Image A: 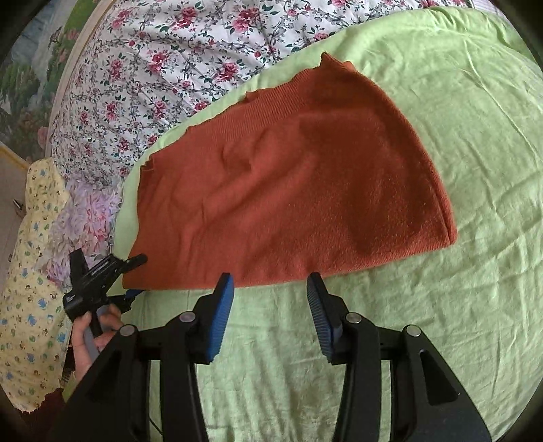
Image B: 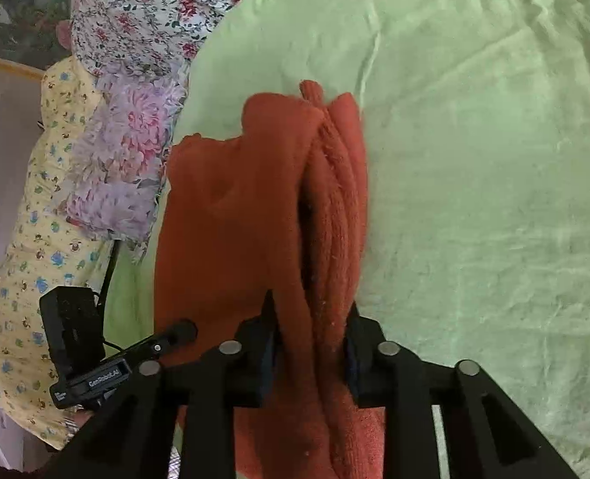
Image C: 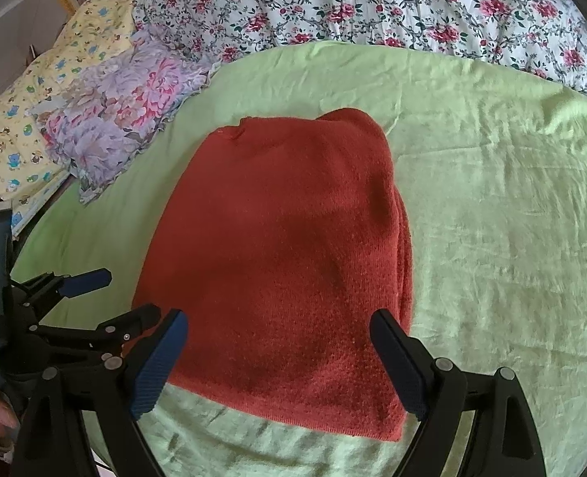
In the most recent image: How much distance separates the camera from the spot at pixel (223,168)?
About 25.0cm.
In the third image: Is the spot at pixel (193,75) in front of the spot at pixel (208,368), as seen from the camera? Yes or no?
no
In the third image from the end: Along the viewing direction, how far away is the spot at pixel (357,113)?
About 18.0cm.
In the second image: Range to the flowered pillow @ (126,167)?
That's 43.1cm.
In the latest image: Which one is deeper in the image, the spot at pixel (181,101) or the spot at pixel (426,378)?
The spot at pixel (181,101) is deeper.
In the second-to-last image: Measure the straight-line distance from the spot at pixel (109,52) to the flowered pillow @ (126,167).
Roughly 26.2cm.
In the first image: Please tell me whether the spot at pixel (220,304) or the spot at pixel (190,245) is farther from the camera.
The spot at pixel (190,245), it's more distant.
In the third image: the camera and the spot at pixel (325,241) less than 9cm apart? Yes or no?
no
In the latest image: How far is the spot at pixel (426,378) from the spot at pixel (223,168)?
It's about 24.8cm.
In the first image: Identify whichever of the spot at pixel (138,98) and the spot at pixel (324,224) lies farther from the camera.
Looks like the spot at pixel (138,98).
